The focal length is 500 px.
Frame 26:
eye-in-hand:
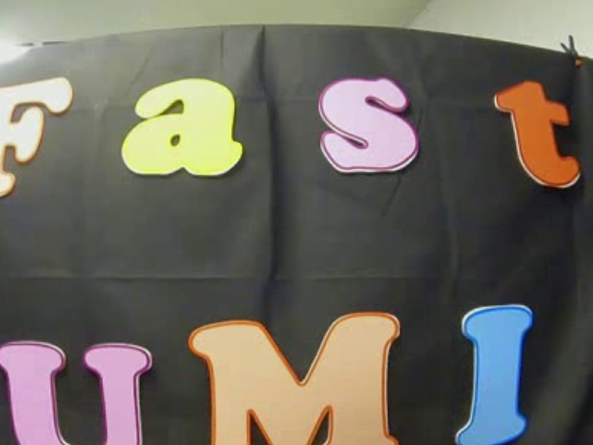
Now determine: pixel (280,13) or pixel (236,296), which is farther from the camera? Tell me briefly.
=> Pixel (280,13), I'd say.
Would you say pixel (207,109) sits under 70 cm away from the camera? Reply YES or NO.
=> NO
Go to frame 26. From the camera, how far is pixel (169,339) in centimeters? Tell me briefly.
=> Looks like 76.7 cm.
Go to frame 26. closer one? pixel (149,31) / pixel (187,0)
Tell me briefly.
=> pixel (149,31)
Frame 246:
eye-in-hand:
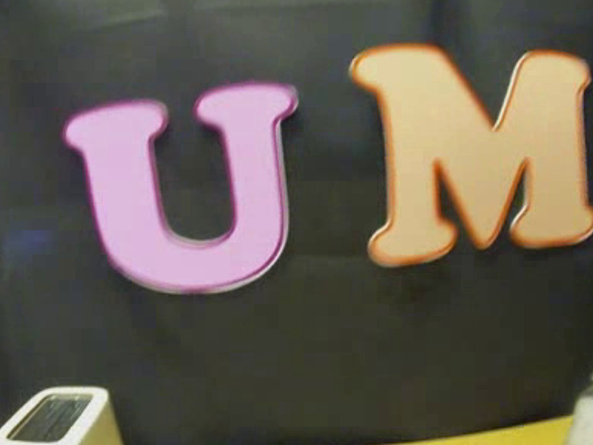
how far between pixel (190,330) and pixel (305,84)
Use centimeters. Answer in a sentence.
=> They're about 40.9 cm apart.
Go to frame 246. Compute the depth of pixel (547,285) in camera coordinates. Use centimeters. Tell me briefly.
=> 65.5 cm, roughly.
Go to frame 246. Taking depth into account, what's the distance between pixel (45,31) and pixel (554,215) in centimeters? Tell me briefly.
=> Best guess: 77.2 cm.
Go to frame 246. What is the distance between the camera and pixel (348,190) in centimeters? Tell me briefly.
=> About 62.8 cm.
